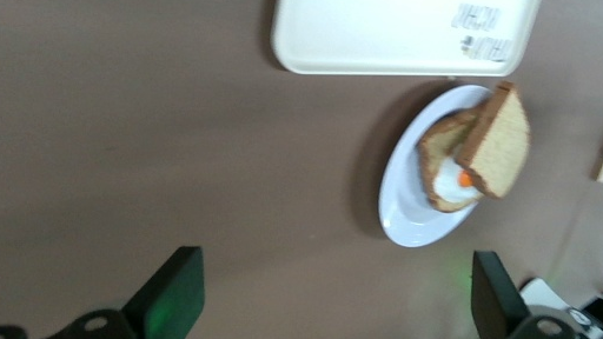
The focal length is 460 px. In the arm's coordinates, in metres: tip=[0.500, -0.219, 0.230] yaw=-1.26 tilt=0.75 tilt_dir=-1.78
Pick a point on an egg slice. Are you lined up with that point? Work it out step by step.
Egg slice: at (449, 168)
Where the gripper would land if lowered straight down: (149, 85)
Offset right in the image ~ 0.301 m
Offset up in the image ~ -0.184 m
Image right, in the arm's axes = (cos(yaw), sin(yaw)) = (cos(-1.26), sin(-1.26)) = (0.306, -0.952)
Image up, in the arm's axes = (-sin(yaw), cos(yaw)) = (0.952, 0.306)
Move = offset right * image right + offset up * image up = 0.301 * (0.306, -0.952) + (-0.184) * (0.952, 0.306) = (-0.083, -0.343) m
Target = tip + move = (0.500, -0.219) + (-0.083, -0.343) = (0.417, -0.562) m
Distance to move = sqrt((-0.083)**2 + (-0.343)**2) = 0.353 m
Lined up (within 0.02 m)? 0.353 >= 0.02, so no
